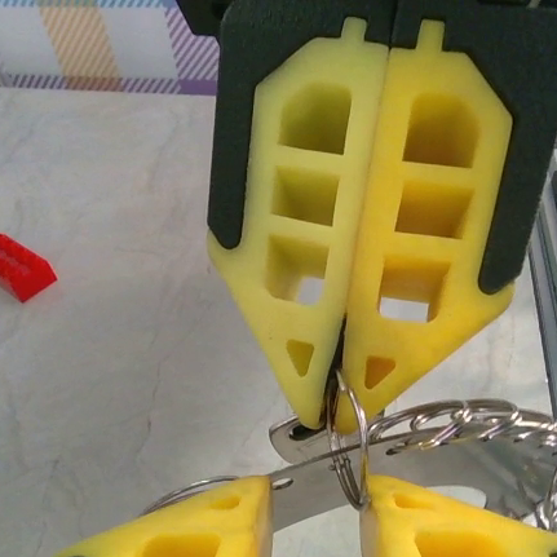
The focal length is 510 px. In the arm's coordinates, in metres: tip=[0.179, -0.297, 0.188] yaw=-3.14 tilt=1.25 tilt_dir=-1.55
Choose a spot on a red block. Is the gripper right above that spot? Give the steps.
Red block: pixel (4, 261)
Spot straight below the gripper: below the picture
Gap right in the picture ≈ -0.241 m
Gap up in the picture ≈ 0.257 m
Picture right, in the arm's axes = (cos(yaw), sin(yaw)) = (cos(-3.14), sin(-3.14)) = (-1.000, -0.002)
Picture up, in the arm's axes = (-sin(yaw), cos(yaw)) = (0.002, -1.000)
Move = gap right × picture right + gap up × picture up = -0.241 × (-1.000, -0.002) + 0.257 × (0.002, -1.000) = (0.242, -0.257) m
Goal = tip + move = (0.179, -0.297) + (0.242, -0.257) = (0.421, -0.554) m
Distance to move = √(0.242² + (-0.257)²) = 0.353 m
Lined up (within 0.02 m)? 0.353 ≥ 0.02, so no
